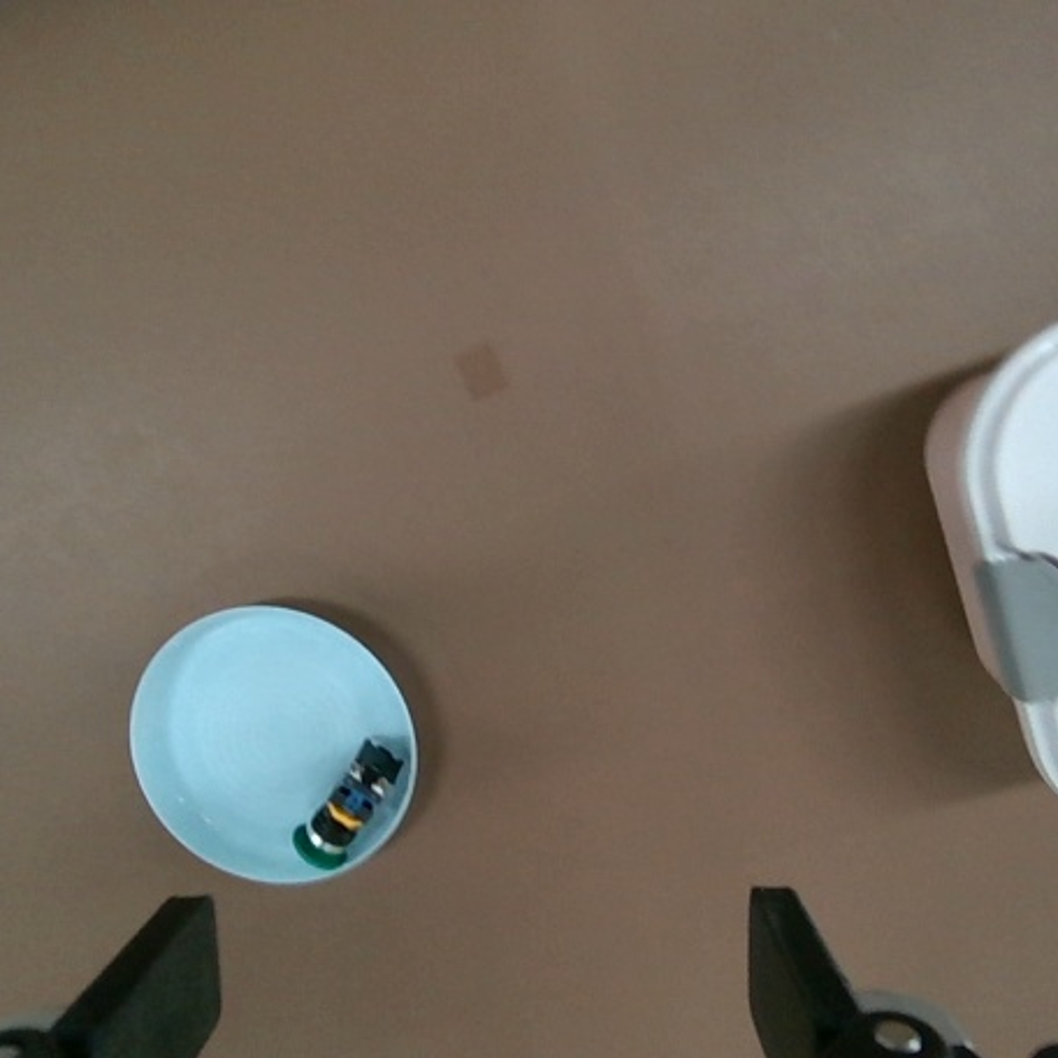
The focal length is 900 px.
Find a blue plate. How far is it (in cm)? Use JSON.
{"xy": [256, 706], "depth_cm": 57.9}
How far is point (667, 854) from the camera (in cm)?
58.1
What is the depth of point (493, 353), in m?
0.531
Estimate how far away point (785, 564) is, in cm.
54.3
